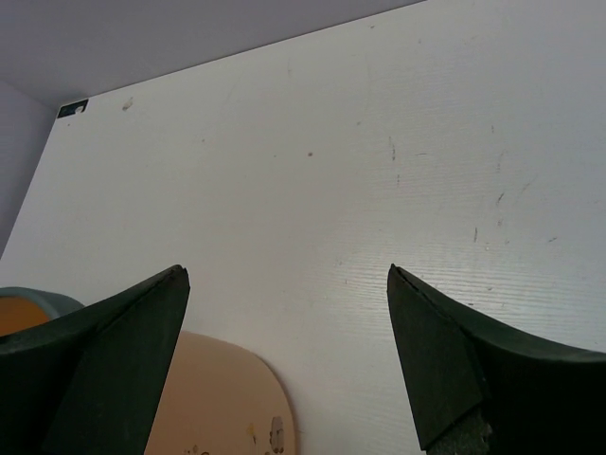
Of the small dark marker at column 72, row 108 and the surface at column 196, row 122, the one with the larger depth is the small dark marker at column 72, row 108.
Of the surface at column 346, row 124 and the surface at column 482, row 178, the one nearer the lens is the surface at column 482, row 178.
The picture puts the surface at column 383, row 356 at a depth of 36.4 centimetres.
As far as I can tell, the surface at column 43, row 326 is 7.9 centimetres from the camera.
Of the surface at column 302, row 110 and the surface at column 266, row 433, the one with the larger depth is the surface at column 302, row 110.
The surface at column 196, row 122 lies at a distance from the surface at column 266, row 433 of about 49.4 centimetres.
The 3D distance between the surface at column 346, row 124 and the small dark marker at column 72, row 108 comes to 71.9 centimetres.
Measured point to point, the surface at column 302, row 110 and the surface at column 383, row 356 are 34.3 centimetres apart.
